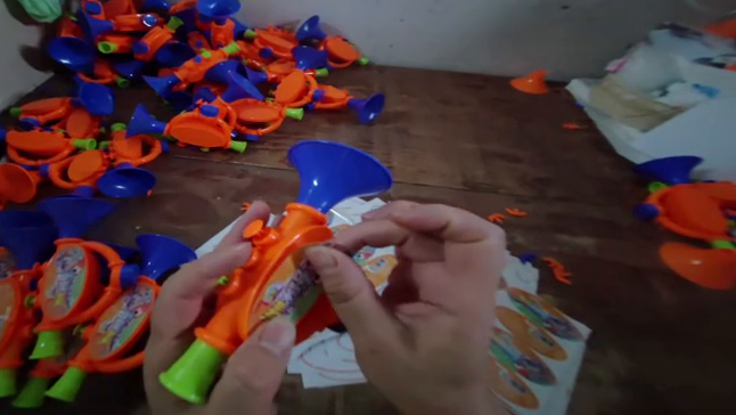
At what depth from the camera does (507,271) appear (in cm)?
47.9

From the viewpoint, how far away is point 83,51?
17.71 inches

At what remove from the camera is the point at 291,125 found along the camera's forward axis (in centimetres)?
57.1

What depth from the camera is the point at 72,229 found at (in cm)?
30.4

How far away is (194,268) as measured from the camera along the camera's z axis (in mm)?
150

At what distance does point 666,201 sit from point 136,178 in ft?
2.288

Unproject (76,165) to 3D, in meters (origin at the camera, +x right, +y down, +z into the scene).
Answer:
(-0.367, -0.063, 0.383)

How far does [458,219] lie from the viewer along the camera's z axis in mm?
167

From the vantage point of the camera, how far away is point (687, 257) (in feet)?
1.797

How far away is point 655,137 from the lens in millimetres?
672

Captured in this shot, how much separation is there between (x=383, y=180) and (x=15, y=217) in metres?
0.407

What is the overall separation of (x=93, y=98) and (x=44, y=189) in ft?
0.675

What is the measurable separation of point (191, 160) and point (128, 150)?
0.091m

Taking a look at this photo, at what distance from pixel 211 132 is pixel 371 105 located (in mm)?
266

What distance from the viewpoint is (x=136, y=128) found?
39.7 centimetres

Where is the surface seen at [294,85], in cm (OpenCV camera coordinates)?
(-11.6, -27.0, 56.1)

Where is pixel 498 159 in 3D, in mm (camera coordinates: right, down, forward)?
(196, -102, 616)

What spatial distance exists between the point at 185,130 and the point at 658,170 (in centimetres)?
66.7
